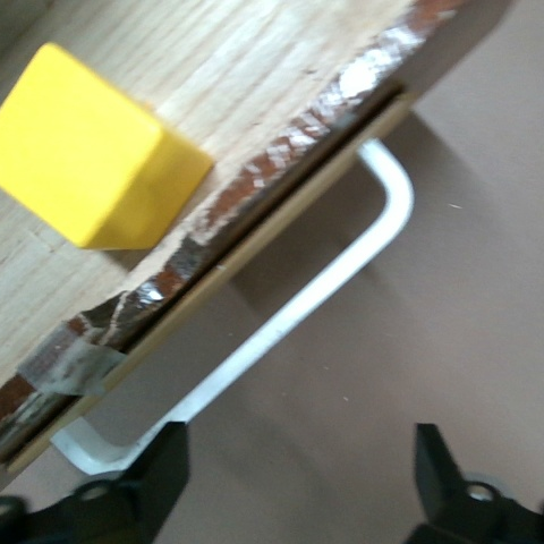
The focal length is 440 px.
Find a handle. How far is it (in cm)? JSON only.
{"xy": [303, 307], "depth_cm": 16.1}
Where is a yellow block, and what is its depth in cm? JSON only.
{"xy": [88, 154], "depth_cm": 14.2}
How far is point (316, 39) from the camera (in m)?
0.183
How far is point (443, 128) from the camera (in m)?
0.295
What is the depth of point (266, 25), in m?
0.184
